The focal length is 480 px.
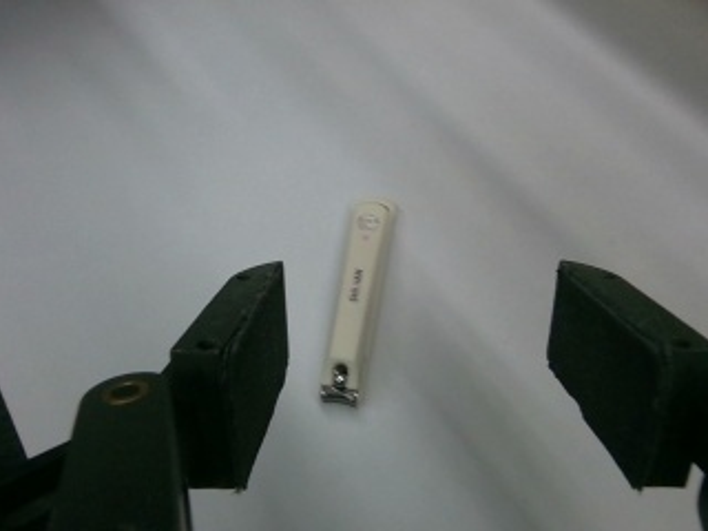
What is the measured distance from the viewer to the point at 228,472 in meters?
0.071

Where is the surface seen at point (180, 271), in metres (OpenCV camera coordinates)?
(-0.061, 0.002, 0.172)

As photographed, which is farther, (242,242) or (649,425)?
(242,242)

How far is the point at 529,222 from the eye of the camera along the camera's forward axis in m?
0.169

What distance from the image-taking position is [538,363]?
149mm

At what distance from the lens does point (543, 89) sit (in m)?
0.192

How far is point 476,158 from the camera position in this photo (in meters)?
0.181

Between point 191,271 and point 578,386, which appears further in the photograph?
point 191,271

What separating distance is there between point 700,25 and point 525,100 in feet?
0.295

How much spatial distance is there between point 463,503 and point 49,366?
0.451 feet

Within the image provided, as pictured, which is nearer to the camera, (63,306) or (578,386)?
(578,386)

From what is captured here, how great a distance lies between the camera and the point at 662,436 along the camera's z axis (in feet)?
0.218

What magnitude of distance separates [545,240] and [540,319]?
0.097 feet

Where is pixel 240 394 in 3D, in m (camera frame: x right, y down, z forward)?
(-0.017, 0.019, 0.072)

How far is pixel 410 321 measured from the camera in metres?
0.158

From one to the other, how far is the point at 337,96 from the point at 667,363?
0.166 metres

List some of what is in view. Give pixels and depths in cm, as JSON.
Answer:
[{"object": "small cream-coloured nail clipper", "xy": [357, 299], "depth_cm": 15.8}]

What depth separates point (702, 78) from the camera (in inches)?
7.41
